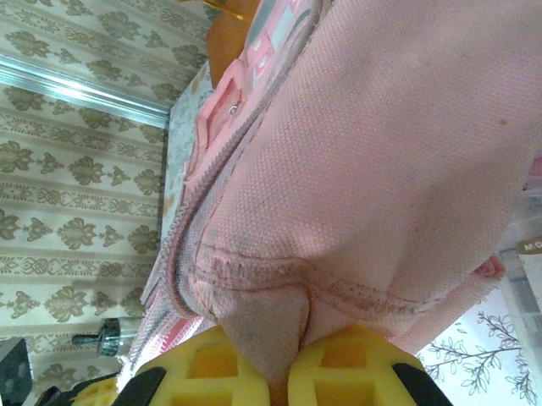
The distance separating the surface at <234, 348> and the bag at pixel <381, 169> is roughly 48 mm.
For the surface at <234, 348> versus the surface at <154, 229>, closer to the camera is the surface at <234, 348>.
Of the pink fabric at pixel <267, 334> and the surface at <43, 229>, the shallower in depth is the pink fabric at pixel <267, 334>.
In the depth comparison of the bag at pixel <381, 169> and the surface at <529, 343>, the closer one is the bag at pixel <381, 169>.
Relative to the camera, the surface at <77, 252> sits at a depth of 674 mm.
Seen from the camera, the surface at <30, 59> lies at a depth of 671 mm.
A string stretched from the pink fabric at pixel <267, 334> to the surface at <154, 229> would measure 770 mm.
